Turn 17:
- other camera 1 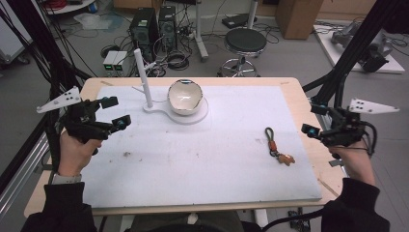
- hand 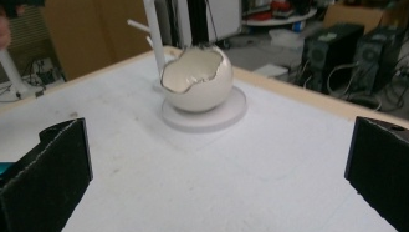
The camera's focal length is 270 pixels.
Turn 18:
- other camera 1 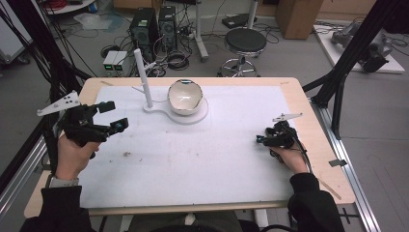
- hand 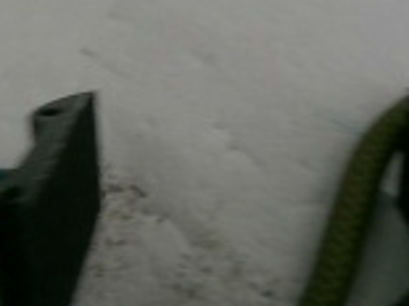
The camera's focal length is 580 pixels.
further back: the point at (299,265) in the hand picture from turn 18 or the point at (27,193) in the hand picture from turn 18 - the point at (299,265) in the hand picture from turn 18
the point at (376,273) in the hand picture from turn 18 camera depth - 9.8 centimeters
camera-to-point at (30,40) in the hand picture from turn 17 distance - 216.9 centimeters
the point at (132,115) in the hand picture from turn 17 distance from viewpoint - 54.5 centimeters
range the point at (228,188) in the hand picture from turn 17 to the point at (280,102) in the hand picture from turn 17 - 23.2 centimeters
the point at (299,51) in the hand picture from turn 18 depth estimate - 11.5 centimeters
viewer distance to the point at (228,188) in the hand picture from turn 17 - 35.5 centimeters
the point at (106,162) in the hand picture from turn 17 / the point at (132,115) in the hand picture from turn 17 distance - 14.1 centimeters
